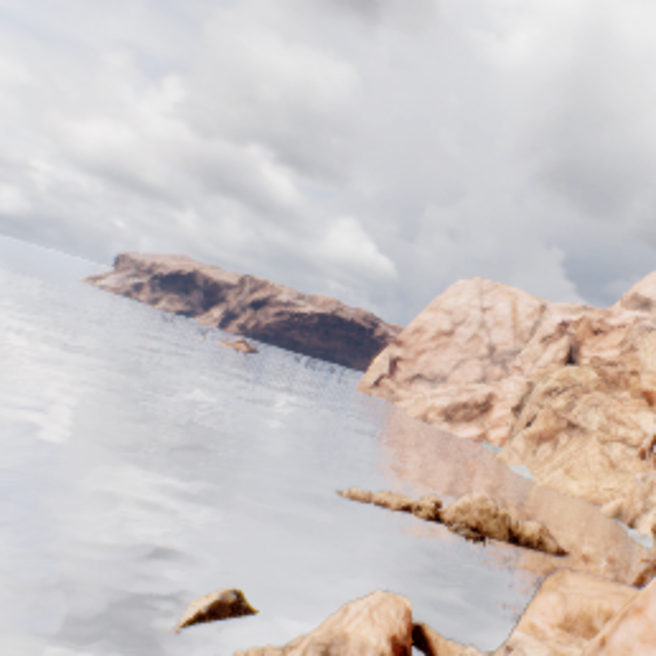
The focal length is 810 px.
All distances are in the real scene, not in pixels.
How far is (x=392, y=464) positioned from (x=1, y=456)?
39997mm

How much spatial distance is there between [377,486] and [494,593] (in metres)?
22.1

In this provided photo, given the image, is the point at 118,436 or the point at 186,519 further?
the point at 118,436

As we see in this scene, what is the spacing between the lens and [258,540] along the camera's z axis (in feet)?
141

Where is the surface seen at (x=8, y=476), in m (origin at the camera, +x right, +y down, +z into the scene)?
(-15.12, 7.44, 43.34)

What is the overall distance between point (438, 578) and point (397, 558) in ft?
9.69

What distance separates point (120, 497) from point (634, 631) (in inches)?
1373

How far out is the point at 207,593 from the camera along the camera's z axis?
3391 centimetres

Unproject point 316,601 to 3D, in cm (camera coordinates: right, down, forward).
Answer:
(-27, 1208, 3604)

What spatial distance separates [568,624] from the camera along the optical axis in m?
17.2

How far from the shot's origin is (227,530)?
142ft

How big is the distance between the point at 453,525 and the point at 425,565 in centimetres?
1073

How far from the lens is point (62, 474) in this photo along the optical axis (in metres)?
46.1

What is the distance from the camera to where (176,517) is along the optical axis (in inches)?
1708

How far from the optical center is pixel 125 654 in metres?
27.1

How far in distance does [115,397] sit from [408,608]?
57189mm

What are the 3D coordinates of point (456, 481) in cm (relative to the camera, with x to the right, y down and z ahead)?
(1285, 1517, 7802)

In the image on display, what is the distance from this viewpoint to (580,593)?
17583 mm

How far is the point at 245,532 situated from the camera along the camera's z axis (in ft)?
143
